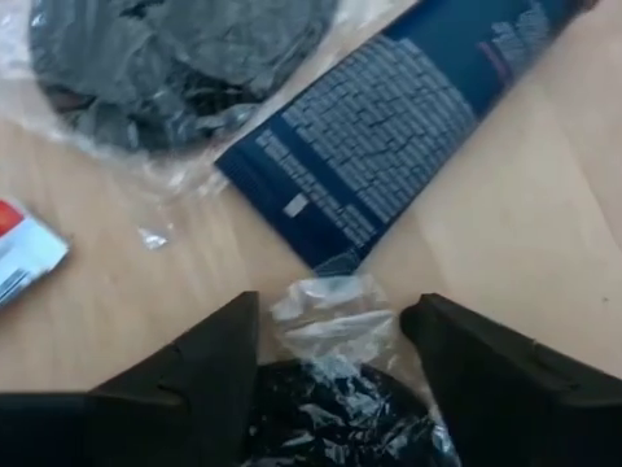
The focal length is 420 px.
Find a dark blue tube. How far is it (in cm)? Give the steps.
Pixel: (398, 117)
Endpoints: (361, 46), (457, 148)
Size in the image = sqrt((457 - 361)^2 + (148 - 46)^2) = 140 px
True size ≈ 3.2 cm
Depth = focal length * true size / size in the image = 420 * 3.2 / 140 = 9.6 cm
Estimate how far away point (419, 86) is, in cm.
9.1
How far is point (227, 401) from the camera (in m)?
0.076
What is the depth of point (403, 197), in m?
0.094
